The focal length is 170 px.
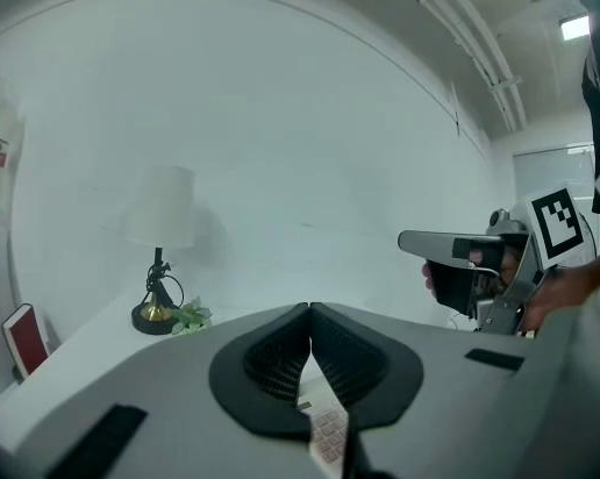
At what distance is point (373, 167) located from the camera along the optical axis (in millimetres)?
710

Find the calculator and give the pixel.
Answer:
(328,433)

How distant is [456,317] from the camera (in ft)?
3.800

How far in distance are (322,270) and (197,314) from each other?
448 mm

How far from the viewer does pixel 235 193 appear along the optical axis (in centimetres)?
52.1

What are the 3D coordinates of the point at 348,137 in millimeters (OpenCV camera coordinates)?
(203, -425, 648)

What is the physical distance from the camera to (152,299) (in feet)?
1.133

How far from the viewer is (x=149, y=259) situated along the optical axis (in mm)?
442

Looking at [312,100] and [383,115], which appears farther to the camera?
[383,115]

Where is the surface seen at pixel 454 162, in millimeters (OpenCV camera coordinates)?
(1205, -577, 1016)

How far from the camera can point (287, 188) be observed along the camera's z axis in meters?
0.582

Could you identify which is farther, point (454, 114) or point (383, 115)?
point (454, 114)

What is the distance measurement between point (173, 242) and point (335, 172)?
579 millimetres

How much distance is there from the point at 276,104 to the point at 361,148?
15.64 inches

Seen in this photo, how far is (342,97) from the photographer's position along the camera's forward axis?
0.618 m

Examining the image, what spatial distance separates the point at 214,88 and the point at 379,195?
2.581ft

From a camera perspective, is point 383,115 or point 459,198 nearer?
point 383,115

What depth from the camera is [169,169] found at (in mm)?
306
